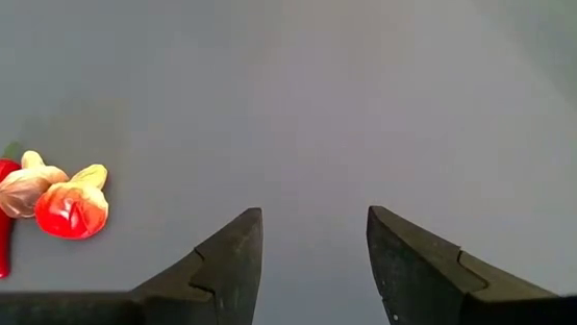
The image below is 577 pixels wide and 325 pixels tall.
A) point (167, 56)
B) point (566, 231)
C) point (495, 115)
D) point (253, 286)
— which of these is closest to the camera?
point (253, 286)

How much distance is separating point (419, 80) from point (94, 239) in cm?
17.7

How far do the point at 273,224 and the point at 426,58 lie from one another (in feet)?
0.388

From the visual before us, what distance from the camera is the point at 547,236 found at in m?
0.144

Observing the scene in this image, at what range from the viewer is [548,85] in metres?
0.171

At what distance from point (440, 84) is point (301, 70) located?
0.234ft

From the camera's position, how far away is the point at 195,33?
0.195m

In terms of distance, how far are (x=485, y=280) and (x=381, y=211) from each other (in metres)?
0.040

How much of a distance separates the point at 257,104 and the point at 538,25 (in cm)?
15.8

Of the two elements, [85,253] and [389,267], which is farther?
[85,253]

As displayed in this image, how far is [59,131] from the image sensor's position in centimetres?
17.6

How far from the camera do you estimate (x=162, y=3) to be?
0.677ft

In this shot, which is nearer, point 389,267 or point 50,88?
point 389,267

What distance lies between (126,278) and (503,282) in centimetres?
14.3

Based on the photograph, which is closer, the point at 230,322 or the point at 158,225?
the point at 230,322

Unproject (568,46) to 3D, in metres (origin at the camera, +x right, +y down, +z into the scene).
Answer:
(0.146, -0.061, 0.179)

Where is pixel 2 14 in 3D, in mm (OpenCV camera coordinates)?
(-184, -95, 213)

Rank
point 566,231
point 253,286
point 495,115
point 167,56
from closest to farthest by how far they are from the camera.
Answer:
point 253,286
point 566,231
point 495,115
point 167,56

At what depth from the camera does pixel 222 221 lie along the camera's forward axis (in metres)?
0.153

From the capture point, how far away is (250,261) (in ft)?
0.268

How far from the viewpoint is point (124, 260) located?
150 mm

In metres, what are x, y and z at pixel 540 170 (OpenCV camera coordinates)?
(0.114, 0.004, 0.155)

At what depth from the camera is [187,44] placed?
0.193m
